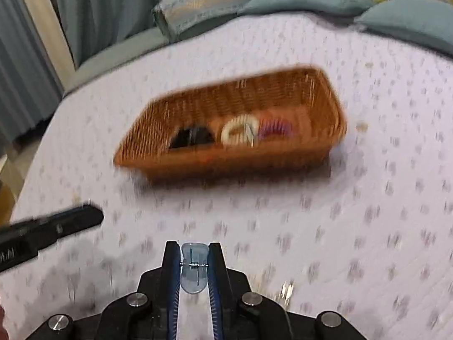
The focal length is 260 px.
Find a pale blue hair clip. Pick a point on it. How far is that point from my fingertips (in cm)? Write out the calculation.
Where the fingertips would meet: pixel (193, 255), depth ≈ 12.9 cm
Pale blue hair clip: pixel (194, 268), depth ≈ 12.1 cm
Ahead = object depth − fingertip depth = 12.1 − 12.9 = -0.8 cm
Right of the fingertips ≈ 0.1 cm
Down from the fingertips ≈ 0.5 cm
Total distance = √(ahead² + right² + down²) = √((-0.8)² + 0.1² + 0.5²) = 0.9 cm
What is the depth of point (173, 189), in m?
0.336
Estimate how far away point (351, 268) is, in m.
0.174
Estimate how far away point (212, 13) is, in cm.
103.6
